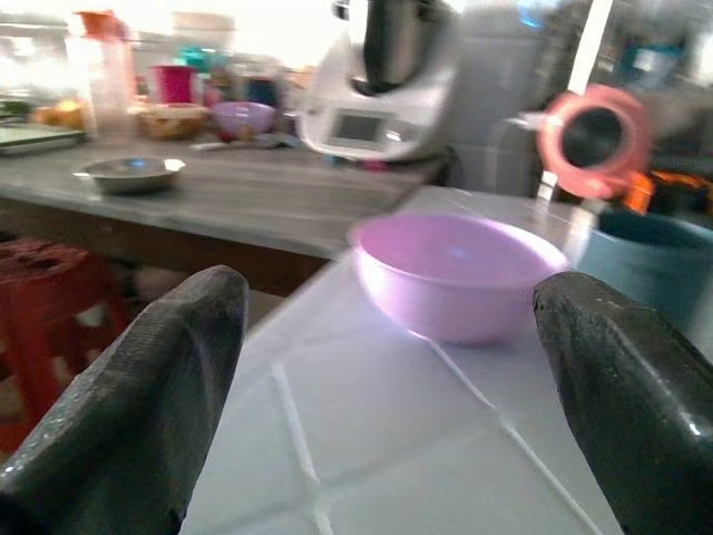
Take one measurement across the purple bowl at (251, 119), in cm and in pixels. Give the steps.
Actual size ≈ 13.2 cm
Opposite edges: (215, 119), (273, 119)
Size in the image = 273 - 215 = 58 px
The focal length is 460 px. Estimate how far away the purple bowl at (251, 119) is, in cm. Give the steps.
Distance = focal length * actual size / size in the image = 460 * 13.2 / 58 = 104.7 cm
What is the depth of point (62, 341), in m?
1.015
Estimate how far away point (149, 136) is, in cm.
100.6
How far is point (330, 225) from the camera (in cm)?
54.0
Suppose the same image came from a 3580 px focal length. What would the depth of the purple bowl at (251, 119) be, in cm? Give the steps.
Distance = focal length * actual size / size in the image = 3580 * 13.2 / 58 = 814.8 cm
